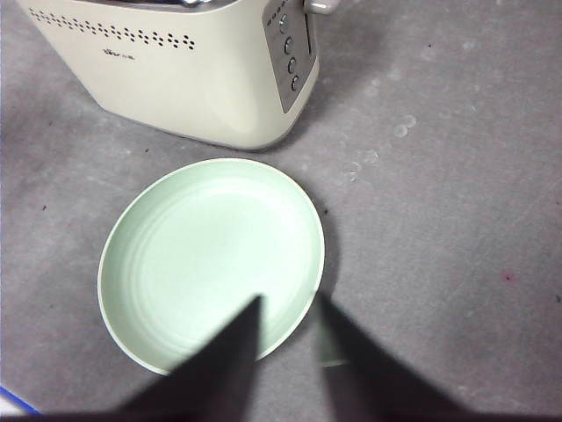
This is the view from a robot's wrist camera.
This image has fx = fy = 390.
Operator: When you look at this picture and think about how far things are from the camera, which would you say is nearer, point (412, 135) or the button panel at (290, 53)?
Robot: the button panel at (290, 53)
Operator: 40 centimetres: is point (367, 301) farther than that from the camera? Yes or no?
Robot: no
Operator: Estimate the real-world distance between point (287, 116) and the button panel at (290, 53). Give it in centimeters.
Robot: about 6.1 centimetres
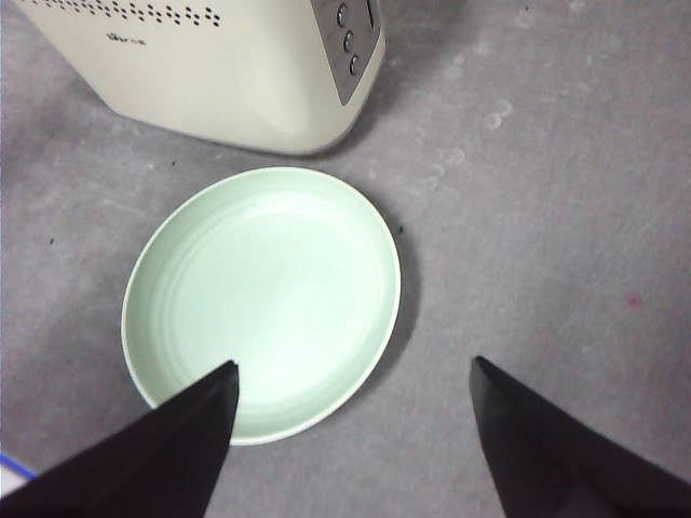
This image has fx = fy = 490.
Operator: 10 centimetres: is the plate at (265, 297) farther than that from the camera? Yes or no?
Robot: yes
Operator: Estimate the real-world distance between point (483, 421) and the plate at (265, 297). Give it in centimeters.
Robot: about 26.3 centimetres
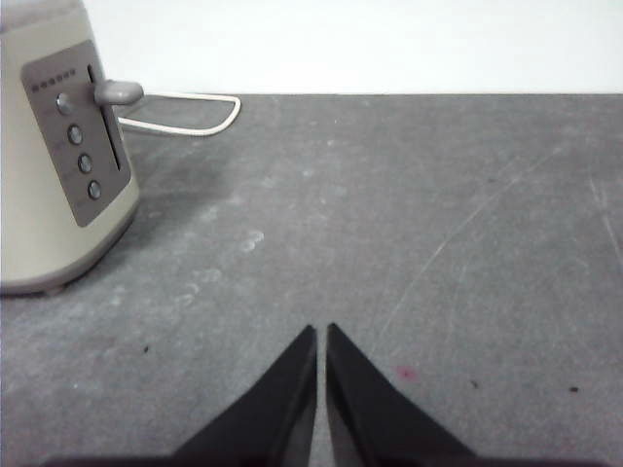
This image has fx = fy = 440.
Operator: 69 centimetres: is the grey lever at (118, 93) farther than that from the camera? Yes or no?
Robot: no
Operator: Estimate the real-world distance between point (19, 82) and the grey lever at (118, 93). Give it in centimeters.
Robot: about 6.7 centimetres
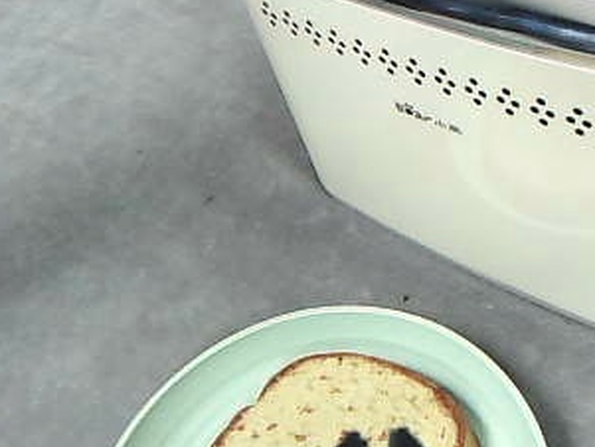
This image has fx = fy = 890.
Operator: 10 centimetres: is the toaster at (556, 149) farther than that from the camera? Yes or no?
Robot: yes
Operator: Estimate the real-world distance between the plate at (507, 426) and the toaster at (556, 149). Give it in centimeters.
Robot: about 12.7 centimetres
